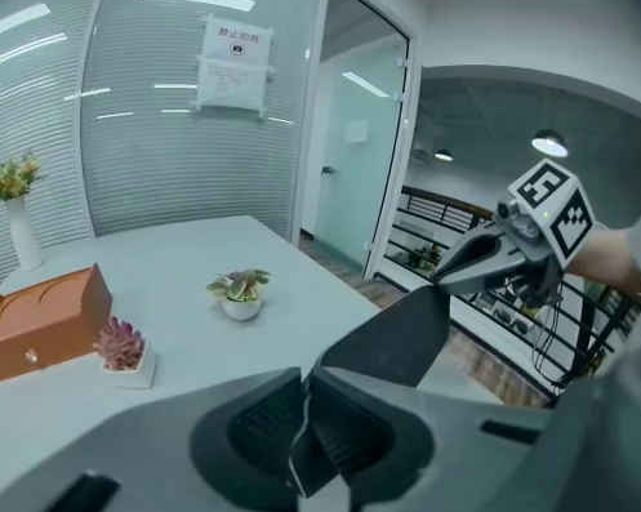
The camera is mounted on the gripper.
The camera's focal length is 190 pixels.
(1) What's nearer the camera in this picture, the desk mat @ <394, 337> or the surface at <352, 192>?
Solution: the desk mat @ <394, 337>
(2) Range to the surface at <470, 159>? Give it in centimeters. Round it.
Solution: 382 centimeters
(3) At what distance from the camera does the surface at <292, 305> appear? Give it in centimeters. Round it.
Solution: 34 centimeters
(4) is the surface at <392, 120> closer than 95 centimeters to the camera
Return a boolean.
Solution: false
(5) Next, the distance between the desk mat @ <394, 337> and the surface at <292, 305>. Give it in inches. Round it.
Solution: 9 inches
